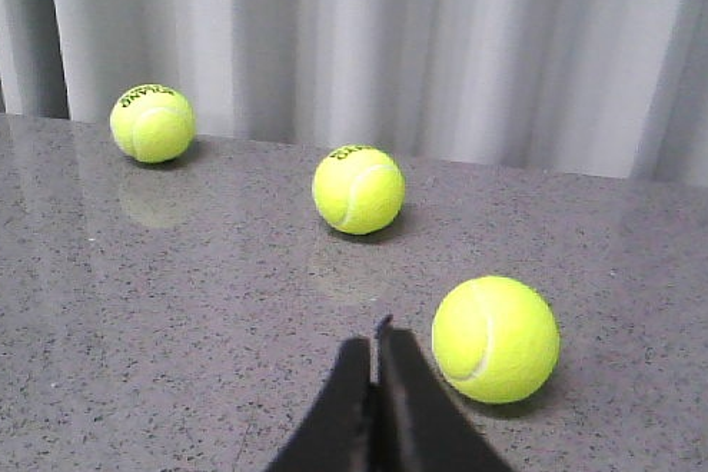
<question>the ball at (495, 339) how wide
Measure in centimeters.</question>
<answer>7 cm</answer>
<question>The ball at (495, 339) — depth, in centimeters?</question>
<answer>35 cm</answer>
